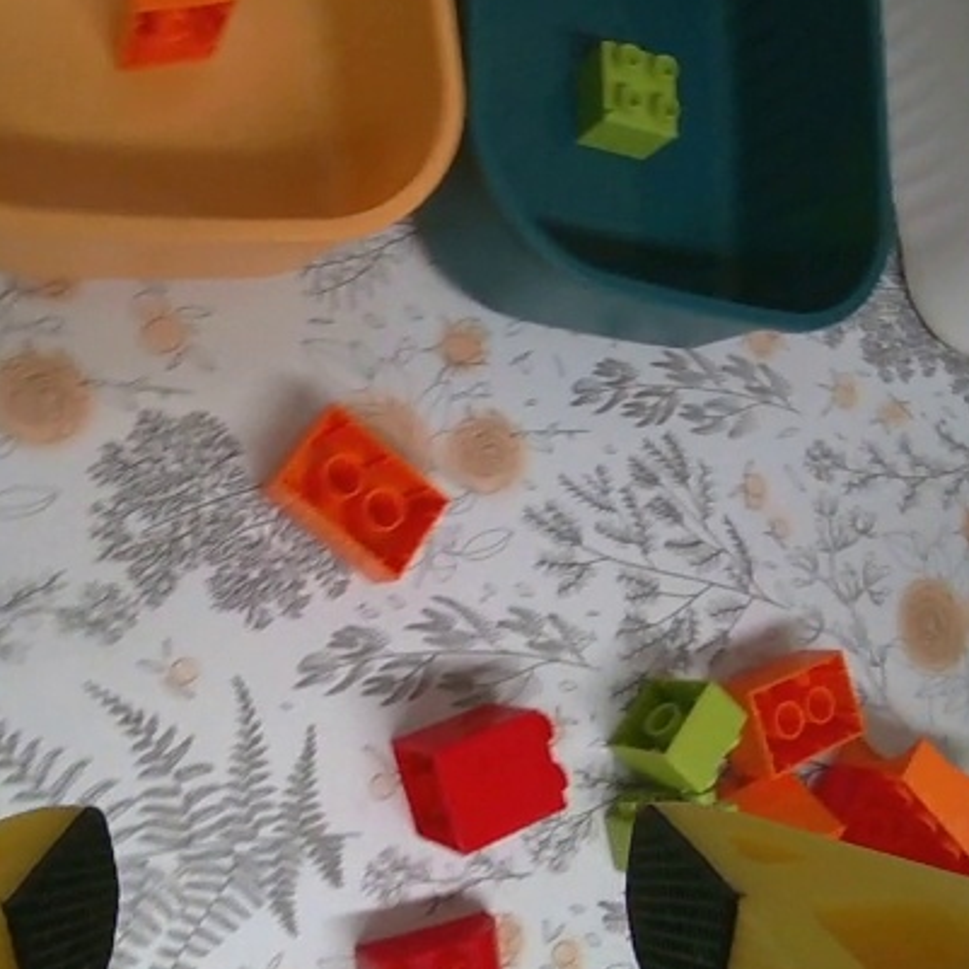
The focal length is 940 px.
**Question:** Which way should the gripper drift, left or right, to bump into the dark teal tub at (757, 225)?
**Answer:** right

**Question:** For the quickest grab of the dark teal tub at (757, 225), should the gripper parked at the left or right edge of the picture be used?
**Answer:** right

